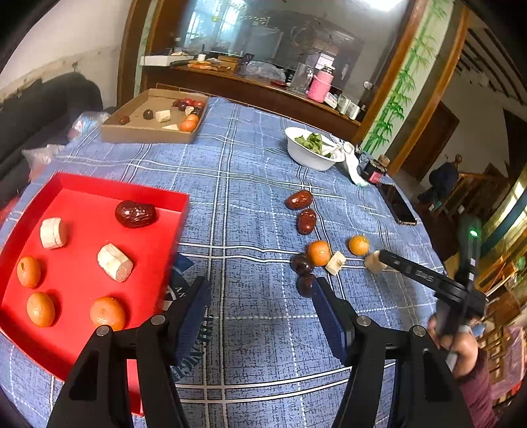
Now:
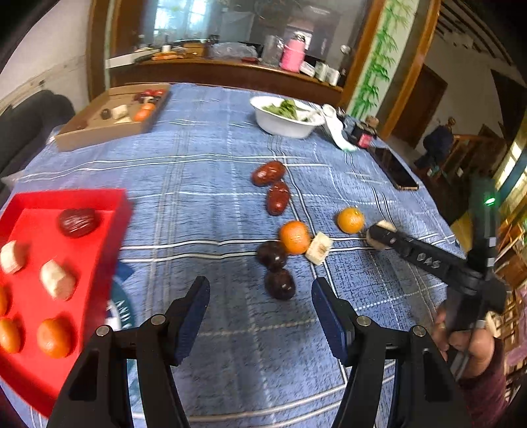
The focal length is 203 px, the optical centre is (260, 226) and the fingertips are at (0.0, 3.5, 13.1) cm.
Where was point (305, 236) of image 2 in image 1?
[327, 252]
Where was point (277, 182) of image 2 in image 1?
[306, 208]
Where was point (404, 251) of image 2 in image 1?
[406, 269]
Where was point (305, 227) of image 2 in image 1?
[328, 246]
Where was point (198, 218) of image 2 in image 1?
[245, 229]
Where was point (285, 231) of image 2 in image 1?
[312, 247]
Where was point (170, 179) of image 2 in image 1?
[219, 192]
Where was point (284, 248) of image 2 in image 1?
[311, 260]
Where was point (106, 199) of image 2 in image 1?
[168, 200]
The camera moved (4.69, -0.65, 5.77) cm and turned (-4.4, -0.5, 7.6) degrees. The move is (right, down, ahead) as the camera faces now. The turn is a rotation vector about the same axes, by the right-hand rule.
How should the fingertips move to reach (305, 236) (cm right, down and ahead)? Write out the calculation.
Same point in image 1: (327, 252)
Lens distortion: too large to triangulate
Estimated depth ≈ 18.3 cm
Right of the camera = (x − centre x) × depth / focal length = (305 − 260) × 18.3 / 203 = 4.1 cm
Down from the camera = (y − centre y) × depth / focal length = (236 − 226) × 18.3 / 203 = 0.9 cm
Offset = (right, down, depth) − fingertips = (4.1, 0.9, 18.3) − (0.0, 3.5, 13.1) = (4.1, -2.6, 5.2) cm
Between the fingers? no
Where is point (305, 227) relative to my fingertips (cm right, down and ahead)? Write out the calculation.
Same point in image 1: (328, 246)
Lens distortion: too large to triangulate
Estimated depth ≈ 18.8 cm
Right of the camera = (x − centre x) × depth / focal length = (305 − 260) × 18.8 / 203 = 4.2 cm
Down from the camera = (y − centre y) × depth / focal length = (227 − 226) × 18.8 / 203 = 0.1 cm
Offset = (right, down, depth) − fingertips = (4.2, 0.1, 18.8) − (0.0, 3.5, 13.1) = (4.2, -3.4, 5.7) cm
Between the fingers? no
